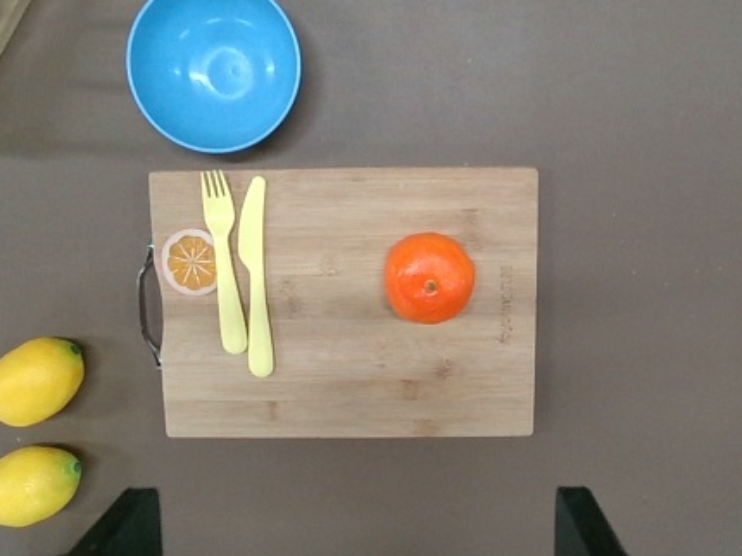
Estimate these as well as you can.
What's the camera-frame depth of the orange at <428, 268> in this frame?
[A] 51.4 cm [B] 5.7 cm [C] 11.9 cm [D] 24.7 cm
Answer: A
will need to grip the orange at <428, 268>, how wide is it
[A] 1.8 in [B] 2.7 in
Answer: B
